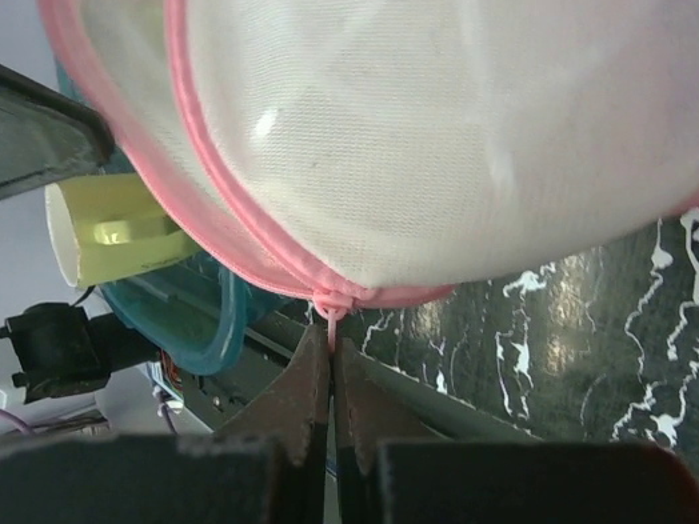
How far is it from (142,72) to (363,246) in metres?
0.081

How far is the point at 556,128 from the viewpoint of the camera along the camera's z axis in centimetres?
11.1

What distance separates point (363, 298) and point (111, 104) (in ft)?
0.308

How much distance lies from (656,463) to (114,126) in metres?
0.157

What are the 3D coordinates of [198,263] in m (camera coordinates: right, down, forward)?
(-0.140, 0.001, 0.480)

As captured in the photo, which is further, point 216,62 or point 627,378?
point 627,378

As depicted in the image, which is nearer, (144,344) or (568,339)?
(568,339)

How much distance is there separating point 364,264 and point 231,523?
0.094m

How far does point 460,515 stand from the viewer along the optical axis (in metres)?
0.031

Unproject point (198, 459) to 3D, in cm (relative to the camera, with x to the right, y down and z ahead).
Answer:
(-1.0, 1.3, 3.3)

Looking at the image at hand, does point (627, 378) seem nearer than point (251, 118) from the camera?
No

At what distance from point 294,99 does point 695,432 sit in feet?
0.664

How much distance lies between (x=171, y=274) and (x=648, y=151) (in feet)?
1.530

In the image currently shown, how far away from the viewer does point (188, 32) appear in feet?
0.414

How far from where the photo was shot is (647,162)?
4.49 inches

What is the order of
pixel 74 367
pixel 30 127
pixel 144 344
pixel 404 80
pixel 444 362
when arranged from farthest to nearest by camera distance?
pixel 144 344 → pixel 74 367 → pixel 444 362 → pixel 30 127 → pixel 404 80

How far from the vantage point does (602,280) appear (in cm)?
22.1

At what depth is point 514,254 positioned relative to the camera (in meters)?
0.123

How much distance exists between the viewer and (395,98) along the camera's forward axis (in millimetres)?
113

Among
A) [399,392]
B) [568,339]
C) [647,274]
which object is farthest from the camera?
[399,392]

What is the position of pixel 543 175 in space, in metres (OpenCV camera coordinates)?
(0.042, -0.019, 0.113)

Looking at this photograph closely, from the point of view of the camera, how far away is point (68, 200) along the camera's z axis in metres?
0.359

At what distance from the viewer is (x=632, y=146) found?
0.113 meters
